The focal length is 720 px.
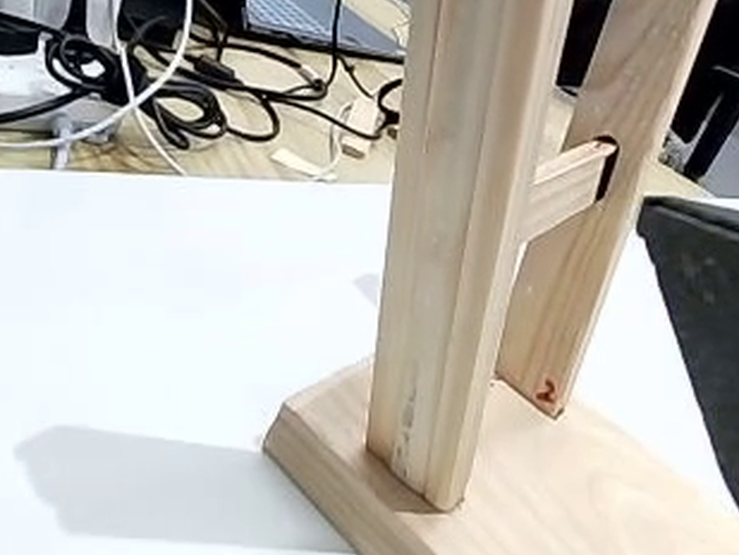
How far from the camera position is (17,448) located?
0.265 m

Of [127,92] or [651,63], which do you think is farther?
[127,92]

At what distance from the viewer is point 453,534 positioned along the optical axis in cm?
26.2

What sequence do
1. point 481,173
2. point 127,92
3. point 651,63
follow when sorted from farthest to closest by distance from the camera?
1. point 127,92
2. point 651,63
3. point 481,173

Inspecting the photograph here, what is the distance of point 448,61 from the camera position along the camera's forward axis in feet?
0.600

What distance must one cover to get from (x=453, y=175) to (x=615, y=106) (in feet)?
0.325

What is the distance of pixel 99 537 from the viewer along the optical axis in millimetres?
249

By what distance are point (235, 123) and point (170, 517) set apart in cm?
39.4

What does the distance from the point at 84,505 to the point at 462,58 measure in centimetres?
19.8

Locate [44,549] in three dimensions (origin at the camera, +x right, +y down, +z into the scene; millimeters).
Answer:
(-106, 87, 240)

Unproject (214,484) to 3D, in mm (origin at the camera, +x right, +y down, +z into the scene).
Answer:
(-60, 78, 281)

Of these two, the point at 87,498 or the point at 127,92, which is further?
the point at 127,92

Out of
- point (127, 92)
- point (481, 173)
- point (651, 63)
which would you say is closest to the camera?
point (481, 173)

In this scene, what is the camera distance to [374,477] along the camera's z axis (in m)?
0.273

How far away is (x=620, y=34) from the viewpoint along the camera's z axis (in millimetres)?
256

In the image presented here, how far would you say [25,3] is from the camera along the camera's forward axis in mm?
457

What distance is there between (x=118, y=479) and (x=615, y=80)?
0.232 metres

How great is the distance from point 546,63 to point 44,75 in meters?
0.391

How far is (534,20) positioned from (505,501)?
18.5 centimetres

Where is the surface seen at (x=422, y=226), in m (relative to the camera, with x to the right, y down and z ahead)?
(0.015, -0.016, 0.215)

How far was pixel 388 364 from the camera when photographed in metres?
0.252

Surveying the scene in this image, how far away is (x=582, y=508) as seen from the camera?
296 mm
